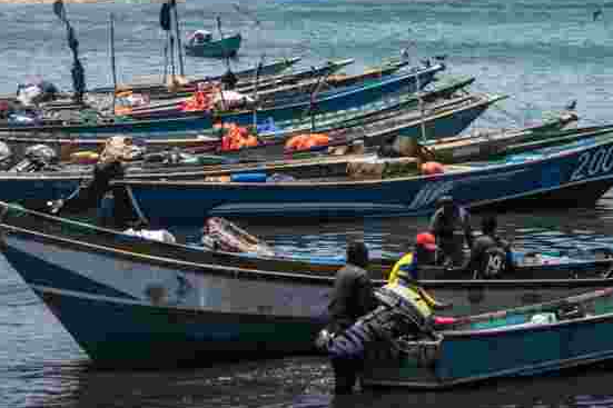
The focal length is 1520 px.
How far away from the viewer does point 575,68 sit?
6781 centimetres

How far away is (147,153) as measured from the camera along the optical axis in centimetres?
2893

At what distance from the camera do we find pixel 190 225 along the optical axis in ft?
84.5

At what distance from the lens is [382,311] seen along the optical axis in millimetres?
15858

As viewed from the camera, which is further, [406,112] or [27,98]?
[27,98]

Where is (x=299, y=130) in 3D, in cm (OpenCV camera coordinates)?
(-14, -155, 3210)

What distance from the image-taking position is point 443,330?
16.8 m

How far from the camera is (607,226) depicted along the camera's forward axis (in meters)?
27.2

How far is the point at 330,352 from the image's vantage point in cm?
1585

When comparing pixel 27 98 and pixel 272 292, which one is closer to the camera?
pixel 272 292

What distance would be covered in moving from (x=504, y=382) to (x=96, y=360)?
4.81 m

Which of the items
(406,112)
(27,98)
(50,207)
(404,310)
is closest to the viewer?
(404,310)

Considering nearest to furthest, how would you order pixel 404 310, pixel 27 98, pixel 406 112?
pixel 404 310 → pixel 406 112 → pixel 27 98

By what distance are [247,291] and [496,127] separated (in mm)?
26887

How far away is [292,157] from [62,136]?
295 inches

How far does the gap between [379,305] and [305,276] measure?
182 centimetres

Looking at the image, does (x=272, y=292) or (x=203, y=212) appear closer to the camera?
(x=272, y=292)

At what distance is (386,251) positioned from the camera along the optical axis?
24.5 metres

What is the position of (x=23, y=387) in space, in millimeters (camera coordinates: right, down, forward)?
(-3187, 2067, 17374)

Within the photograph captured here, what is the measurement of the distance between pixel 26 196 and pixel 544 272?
1106cm

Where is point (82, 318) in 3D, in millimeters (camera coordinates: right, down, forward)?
(-2557, 1308, 17557)

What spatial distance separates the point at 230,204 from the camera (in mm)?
26117

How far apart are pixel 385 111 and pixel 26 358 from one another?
17.1 m
